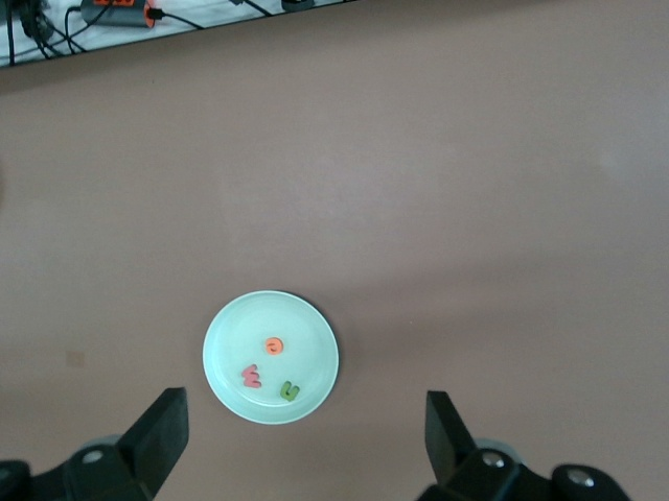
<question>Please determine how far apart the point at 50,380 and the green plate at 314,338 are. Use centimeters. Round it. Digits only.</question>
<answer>43</answer>
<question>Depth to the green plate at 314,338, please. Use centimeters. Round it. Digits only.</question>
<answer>60</answer>
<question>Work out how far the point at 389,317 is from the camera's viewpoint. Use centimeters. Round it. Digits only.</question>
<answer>59</answer>
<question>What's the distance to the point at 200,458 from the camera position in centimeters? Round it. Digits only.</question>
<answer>63</answer>
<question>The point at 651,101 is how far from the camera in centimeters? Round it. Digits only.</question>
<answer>55</answer>
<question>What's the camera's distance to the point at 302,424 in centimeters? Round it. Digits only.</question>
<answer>61</answer>
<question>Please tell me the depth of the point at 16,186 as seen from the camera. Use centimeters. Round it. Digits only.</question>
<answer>62</answer>
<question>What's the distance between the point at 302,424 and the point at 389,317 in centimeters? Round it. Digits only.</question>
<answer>21</answer>
